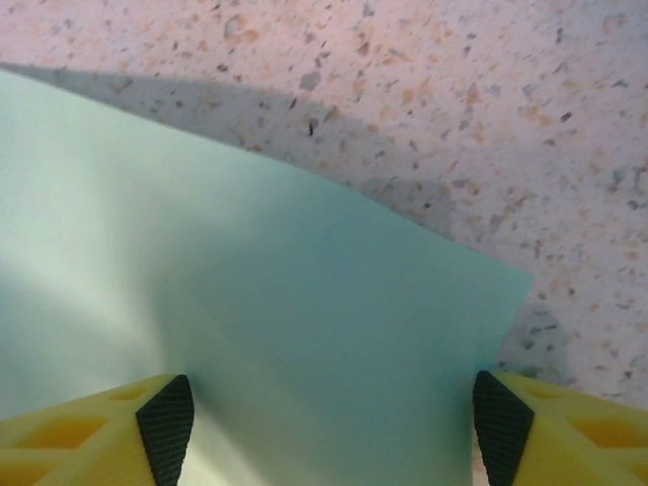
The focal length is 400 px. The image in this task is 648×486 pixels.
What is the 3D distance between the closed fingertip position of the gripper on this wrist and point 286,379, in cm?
1.4

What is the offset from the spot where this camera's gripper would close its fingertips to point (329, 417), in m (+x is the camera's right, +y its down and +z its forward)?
(0.000, 0.008, 0.007)

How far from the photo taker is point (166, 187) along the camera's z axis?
0.334ft

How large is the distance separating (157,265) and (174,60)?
5.3 cm

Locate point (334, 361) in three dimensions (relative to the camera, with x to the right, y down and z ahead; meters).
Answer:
(0.002, 0.029, 0.098)

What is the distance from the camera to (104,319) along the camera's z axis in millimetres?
107

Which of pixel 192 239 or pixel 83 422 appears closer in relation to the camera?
pixel 83 422

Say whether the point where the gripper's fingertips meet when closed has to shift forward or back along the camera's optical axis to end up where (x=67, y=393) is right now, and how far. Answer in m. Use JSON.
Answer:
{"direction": "forward", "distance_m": 0.018}

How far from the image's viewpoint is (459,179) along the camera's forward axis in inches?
3.57

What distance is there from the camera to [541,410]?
0.228 feet

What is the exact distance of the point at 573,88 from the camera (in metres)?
0.086

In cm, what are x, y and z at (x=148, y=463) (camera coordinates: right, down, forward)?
(-3.3, 4.1, 7.4)

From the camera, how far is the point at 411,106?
0.299 feet

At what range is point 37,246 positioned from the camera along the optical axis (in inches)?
4.29

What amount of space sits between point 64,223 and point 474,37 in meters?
0.114

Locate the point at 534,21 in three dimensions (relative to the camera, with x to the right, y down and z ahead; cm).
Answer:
(4.6, -4.9, 8.6)

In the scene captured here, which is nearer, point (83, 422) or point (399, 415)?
point (83, 422)

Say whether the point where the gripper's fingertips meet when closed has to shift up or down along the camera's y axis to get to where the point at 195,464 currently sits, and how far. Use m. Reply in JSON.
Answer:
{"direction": "down", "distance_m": 0.024}

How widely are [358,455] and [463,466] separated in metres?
0.025

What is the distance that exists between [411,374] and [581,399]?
0.035 meters

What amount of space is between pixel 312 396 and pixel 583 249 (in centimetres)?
7.2

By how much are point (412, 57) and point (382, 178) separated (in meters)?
0.028

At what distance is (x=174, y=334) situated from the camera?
105mm

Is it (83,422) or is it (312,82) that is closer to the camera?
(83,422)

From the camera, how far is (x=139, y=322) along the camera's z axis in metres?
0.106
